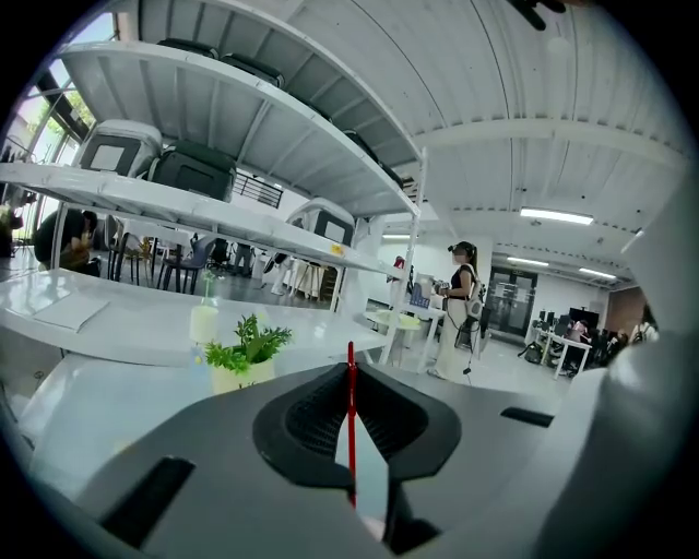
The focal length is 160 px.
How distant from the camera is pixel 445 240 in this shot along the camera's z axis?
4.278 meters

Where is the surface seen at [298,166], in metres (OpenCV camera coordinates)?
(-0.275, -0.607, 0.763)

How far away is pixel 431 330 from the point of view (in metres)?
1.726

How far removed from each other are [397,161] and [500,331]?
6522 millimetres

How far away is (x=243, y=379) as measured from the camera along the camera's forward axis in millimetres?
231

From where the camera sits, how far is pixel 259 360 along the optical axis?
0.273 meters

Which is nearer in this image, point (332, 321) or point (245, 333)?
point (245, 333)

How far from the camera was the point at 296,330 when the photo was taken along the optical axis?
753 mm

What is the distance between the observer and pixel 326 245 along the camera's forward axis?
557 millimetres

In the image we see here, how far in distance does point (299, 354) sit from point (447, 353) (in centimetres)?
193.8

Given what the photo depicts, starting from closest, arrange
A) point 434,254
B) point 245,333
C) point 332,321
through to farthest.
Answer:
point 245,333, point 332,321, point 434,254

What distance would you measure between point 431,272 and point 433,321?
10.193ft

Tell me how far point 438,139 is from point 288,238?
2.303m

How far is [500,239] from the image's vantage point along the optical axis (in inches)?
141.50

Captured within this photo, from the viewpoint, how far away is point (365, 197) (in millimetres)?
991

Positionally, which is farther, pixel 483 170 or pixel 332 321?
pixel 483 170

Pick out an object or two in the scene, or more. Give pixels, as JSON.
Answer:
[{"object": "red stick", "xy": [351, 420]}]

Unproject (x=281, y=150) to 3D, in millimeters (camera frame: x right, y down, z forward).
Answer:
(-328, -617, 633)
